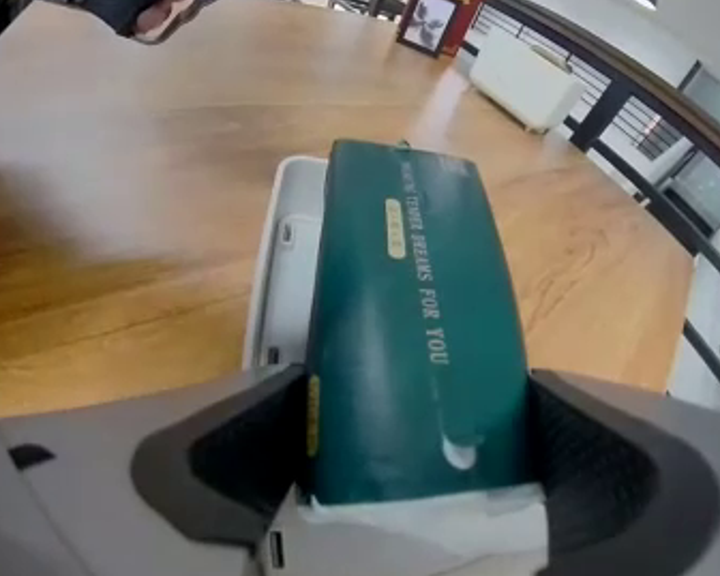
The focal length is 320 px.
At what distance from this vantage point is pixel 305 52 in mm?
497

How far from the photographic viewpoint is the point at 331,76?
45.9 centimetres

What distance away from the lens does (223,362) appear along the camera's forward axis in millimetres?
193

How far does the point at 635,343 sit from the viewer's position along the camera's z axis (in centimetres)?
27.8

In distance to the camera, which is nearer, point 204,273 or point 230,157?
point 204,273

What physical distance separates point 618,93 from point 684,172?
6.66 meters

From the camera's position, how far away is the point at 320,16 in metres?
0.68

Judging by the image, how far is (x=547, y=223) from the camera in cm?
36.4

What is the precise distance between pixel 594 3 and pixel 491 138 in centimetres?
770.6

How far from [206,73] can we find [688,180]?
7.61 m

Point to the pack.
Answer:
[416, 305]

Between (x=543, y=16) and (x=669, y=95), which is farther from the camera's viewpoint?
(x=543, y=16)

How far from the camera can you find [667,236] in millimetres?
486

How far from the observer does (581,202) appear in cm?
43.2

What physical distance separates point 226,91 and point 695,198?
25.016ft

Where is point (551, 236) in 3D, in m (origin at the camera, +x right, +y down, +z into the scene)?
(0.231, -0.055, 0.348)

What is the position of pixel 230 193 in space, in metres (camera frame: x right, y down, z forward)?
(-0.114, -0.077, 0.268)

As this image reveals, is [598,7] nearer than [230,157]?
No
